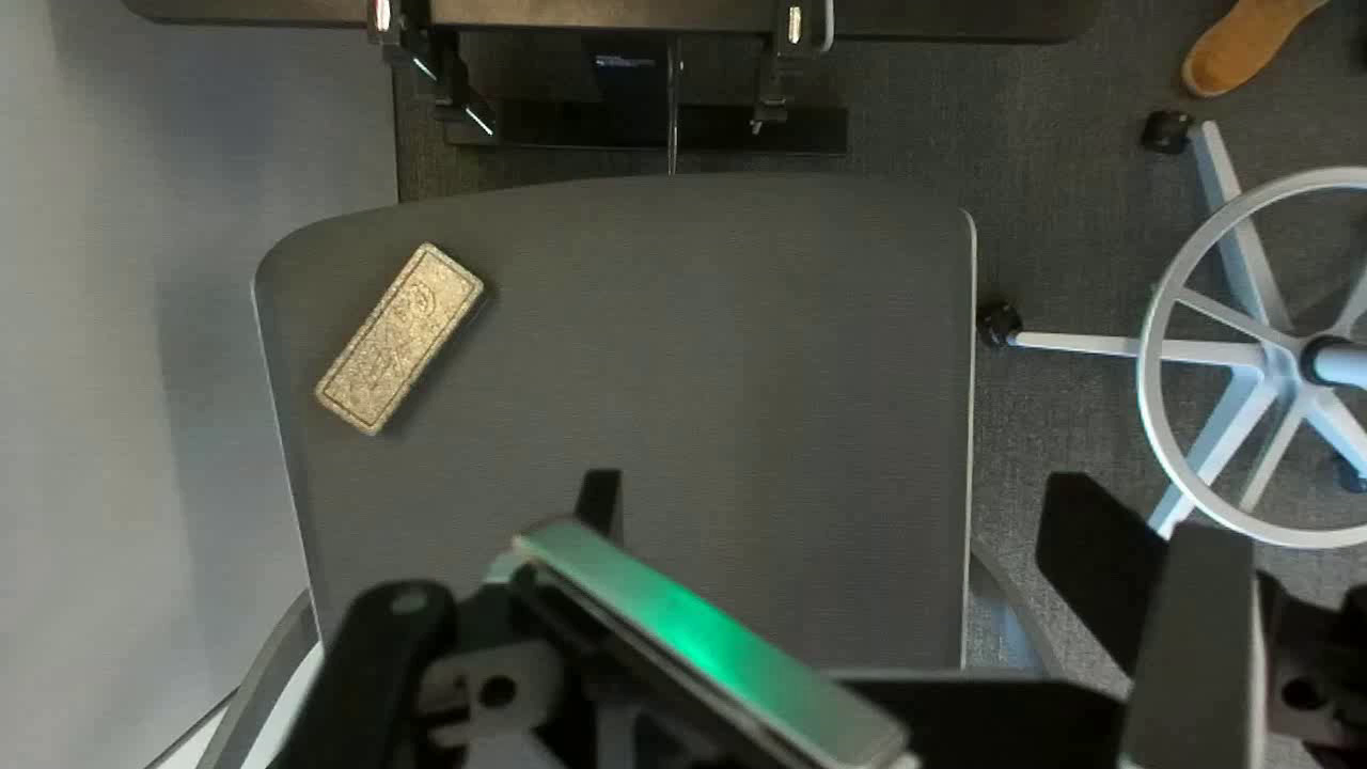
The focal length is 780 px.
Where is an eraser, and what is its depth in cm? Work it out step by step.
Location: (401, 339)
Endpoints: (343, 418), (458, 262)
Apparent size = sqrt((458 - 343)^2 + (418 - 262)^2) = 194 px
Real size ≈ 12.9 cm
Distance = focal length * real size / apparent size = 780 * 12.9 / 194 = 51.9 cm
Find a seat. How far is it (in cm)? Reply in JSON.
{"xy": [737, 406], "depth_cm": 53.0}
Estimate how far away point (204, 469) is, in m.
0.719
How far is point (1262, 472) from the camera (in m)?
1.068
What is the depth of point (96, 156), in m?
0.579
